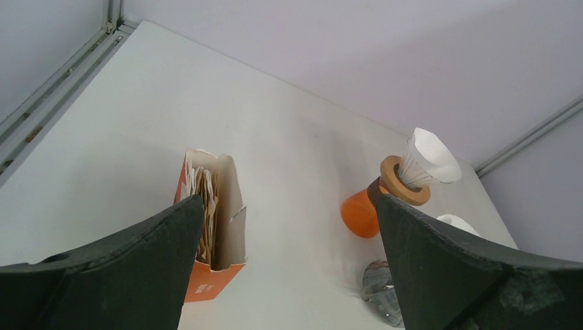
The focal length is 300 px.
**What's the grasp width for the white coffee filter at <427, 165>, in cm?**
9.1 centimetres

